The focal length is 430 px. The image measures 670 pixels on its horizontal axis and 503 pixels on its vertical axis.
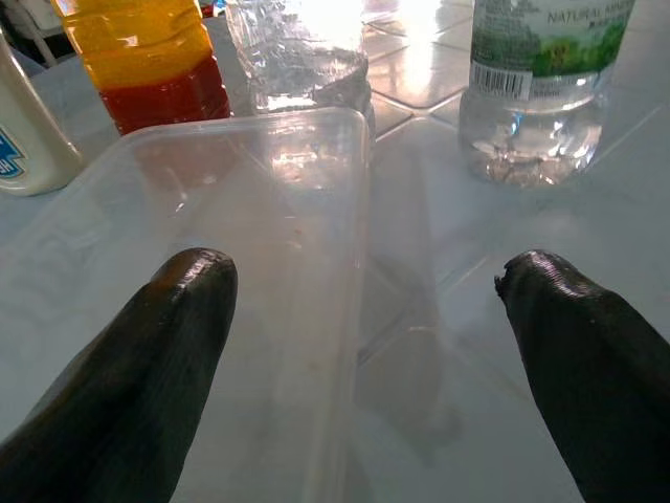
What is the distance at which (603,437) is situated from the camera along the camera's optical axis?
67mm

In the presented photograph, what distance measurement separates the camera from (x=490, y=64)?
0.178 m

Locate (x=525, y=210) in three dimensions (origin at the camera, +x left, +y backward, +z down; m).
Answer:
(-0.085, -0.188, -0.016)

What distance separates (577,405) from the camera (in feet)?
0.239

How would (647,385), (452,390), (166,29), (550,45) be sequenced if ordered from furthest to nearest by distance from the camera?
(166,29) → (550,45) → (452,390) → (647,385)

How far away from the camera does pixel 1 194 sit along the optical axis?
259mm

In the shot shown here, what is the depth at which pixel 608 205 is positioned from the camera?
18.0cm

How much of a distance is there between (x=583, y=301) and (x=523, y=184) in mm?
136

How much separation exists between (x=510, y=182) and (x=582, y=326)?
0.142 metres

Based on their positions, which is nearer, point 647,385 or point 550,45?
point 647,385

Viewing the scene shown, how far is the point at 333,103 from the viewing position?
0.267 metres

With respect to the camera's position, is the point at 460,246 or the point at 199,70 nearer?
the point at 460,246

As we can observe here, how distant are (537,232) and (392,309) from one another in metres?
0.073

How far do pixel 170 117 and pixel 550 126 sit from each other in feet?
0.646

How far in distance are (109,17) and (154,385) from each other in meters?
0.214

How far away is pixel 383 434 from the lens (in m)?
0.120

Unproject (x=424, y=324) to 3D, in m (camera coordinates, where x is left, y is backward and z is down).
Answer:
(-0.031, -0.147, 0.027)

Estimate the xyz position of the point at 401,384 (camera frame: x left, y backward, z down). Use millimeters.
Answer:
(-21, -131, 42)

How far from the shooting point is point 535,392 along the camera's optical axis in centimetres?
8.6

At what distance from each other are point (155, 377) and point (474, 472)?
0.087 meters

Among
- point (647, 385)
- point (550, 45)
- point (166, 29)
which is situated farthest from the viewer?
point (166, 29)

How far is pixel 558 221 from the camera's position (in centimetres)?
17.9

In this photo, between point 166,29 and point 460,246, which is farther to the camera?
point 166,29
